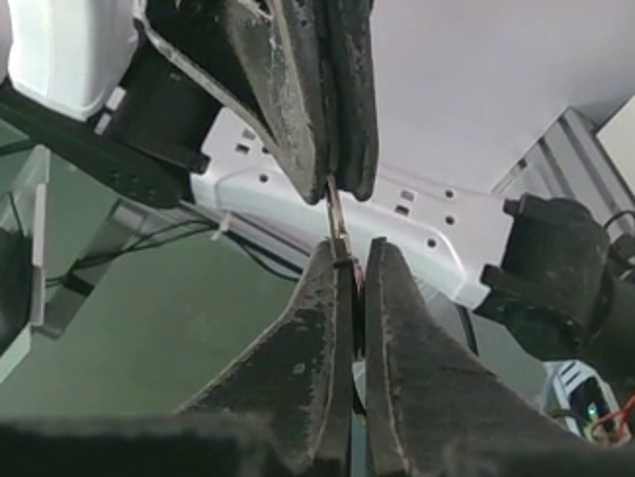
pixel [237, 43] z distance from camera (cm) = 19
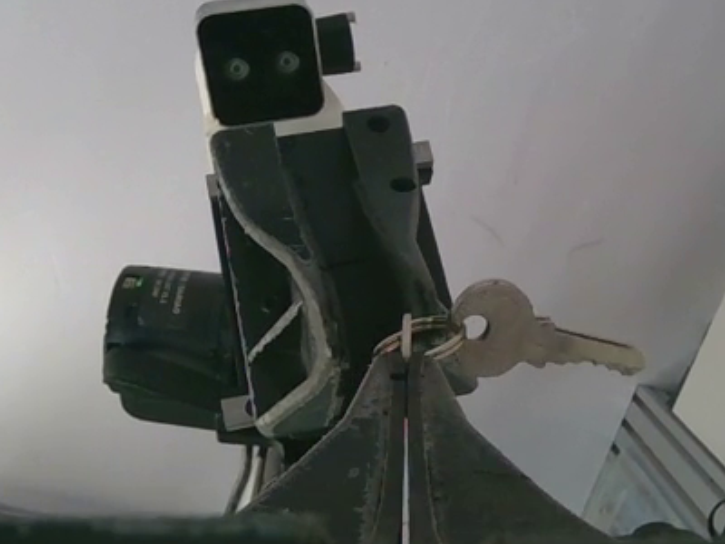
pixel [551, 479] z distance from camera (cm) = 82
